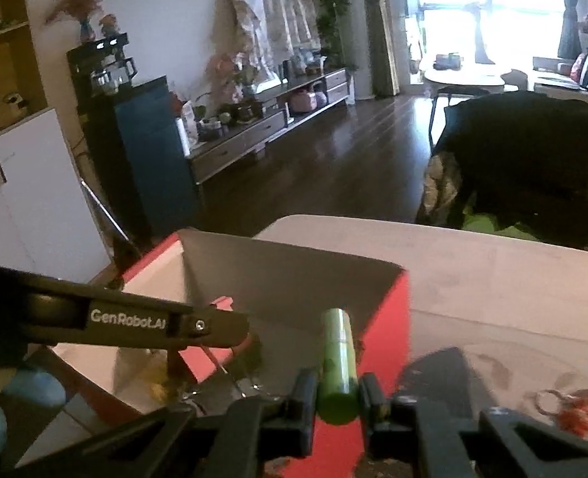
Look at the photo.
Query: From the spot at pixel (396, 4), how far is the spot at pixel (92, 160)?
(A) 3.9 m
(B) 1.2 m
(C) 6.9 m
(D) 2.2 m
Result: (A)
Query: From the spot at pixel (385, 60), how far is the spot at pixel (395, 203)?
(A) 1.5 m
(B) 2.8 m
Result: (B)
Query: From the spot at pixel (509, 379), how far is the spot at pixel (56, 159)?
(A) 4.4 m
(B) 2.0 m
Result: (B)
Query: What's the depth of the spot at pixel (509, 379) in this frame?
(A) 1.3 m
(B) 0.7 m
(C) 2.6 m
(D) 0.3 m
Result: (D)
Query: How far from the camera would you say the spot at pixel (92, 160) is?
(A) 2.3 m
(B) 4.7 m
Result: (A)
